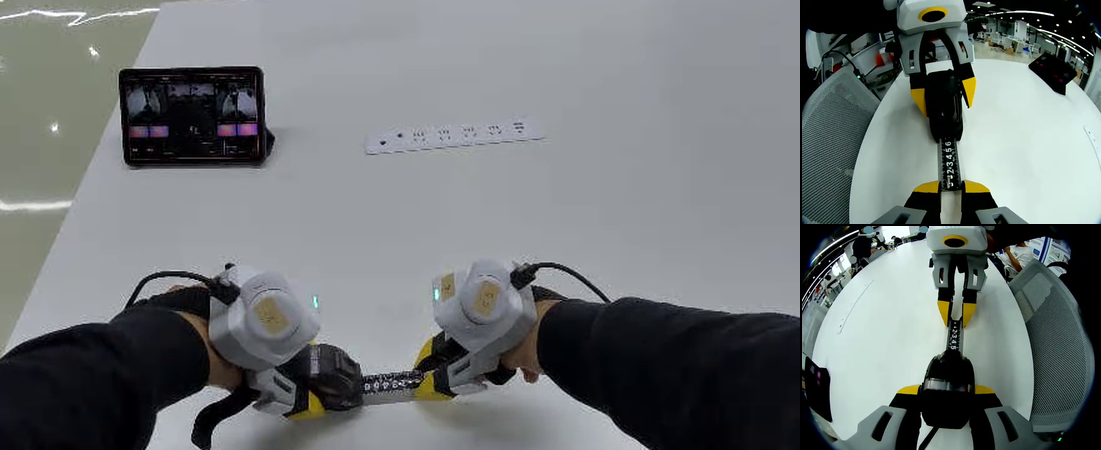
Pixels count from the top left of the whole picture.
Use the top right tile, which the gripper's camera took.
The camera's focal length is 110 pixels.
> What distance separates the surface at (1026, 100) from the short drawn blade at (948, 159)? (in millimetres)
Around 238 mm
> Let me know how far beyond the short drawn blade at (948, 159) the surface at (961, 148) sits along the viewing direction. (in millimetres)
Around 28 mm
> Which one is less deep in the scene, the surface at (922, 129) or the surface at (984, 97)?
The surface at (922, 129)
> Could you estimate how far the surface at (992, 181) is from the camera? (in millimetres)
Around 114 mm
